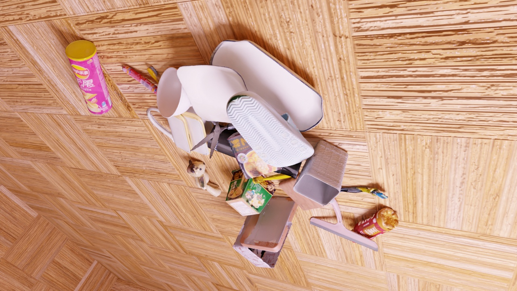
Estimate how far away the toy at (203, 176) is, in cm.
118.9
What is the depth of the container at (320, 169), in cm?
86.6
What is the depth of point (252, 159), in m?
0.860
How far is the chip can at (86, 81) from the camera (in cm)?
99.1
